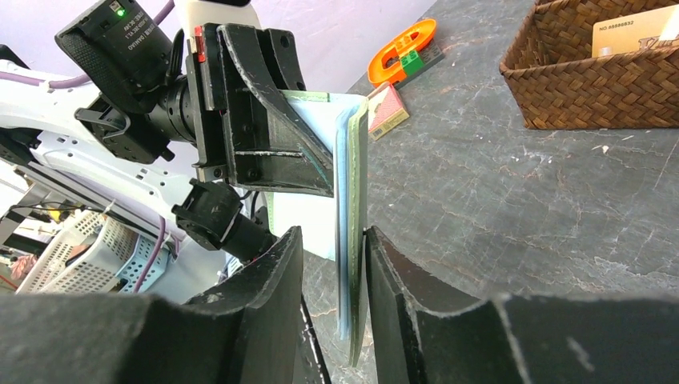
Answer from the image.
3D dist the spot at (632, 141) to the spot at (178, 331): 36.4 cm
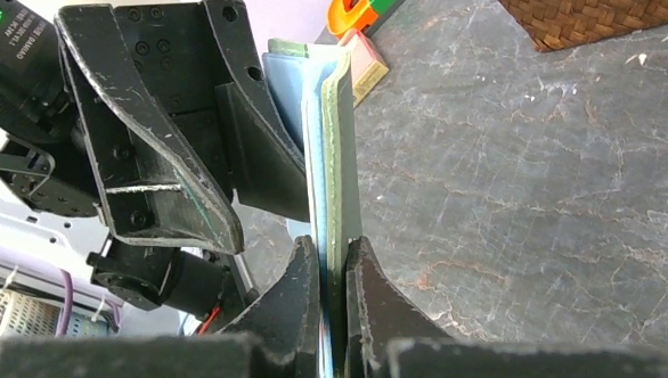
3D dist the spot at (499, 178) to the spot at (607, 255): 9.7 cm
